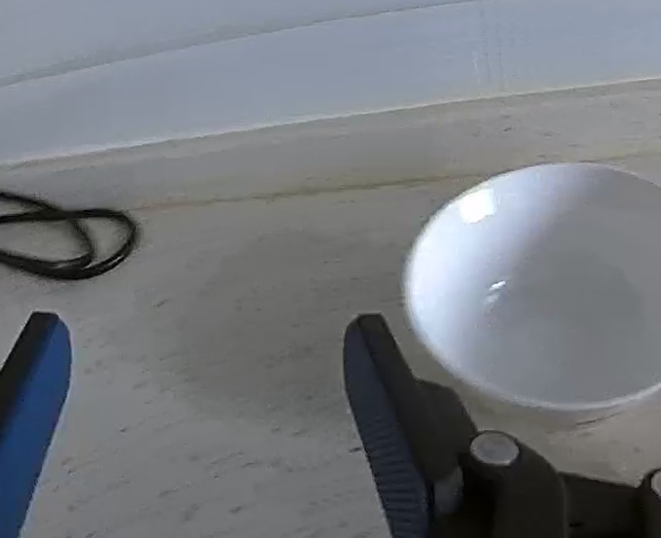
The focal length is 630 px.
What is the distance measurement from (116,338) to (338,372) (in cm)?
11.0

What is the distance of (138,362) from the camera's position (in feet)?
0.907

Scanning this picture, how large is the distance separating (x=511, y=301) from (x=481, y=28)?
132 millimetres

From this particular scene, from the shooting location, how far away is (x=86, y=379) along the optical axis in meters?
0.272

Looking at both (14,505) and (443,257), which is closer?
(14,505)

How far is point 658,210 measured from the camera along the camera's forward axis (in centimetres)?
20.6

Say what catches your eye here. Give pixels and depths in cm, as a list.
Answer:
- white bowl [562,292]: 24.4 cm

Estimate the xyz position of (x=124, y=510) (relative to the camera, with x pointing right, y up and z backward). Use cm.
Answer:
(-7.3, -9.3, -21.9)

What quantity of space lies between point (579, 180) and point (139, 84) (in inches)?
9.25

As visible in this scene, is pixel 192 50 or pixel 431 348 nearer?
pixel 431 348

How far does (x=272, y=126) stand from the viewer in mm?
336

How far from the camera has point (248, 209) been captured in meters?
0.350

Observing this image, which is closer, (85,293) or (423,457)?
(423,457)

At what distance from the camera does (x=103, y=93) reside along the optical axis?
33.3cm

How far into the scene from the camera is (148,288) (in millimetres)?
314

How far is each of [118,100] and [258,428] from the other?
206 mm

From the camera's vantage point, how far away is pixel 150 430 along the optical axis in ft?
0.808

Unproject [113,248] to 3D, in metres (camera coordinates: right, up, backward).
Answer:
(-0.122, 0.010, -0.344)
